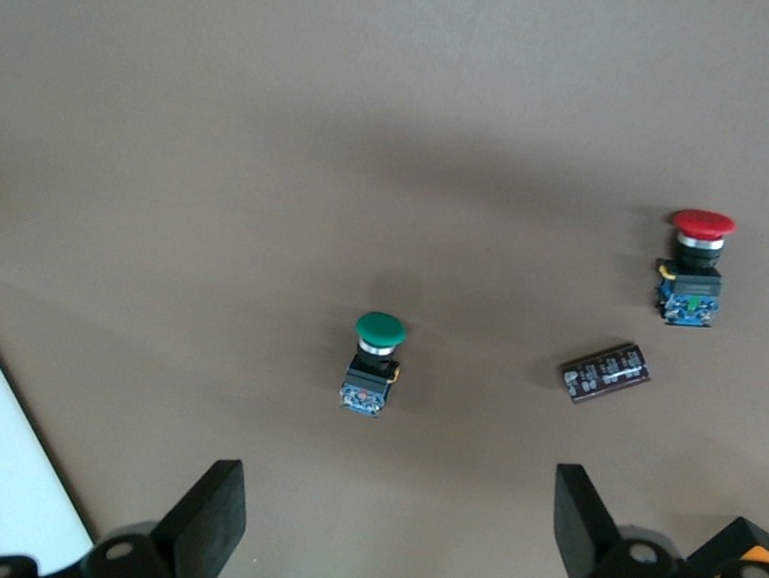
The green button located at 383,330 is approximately 3.6 centimetres in width.
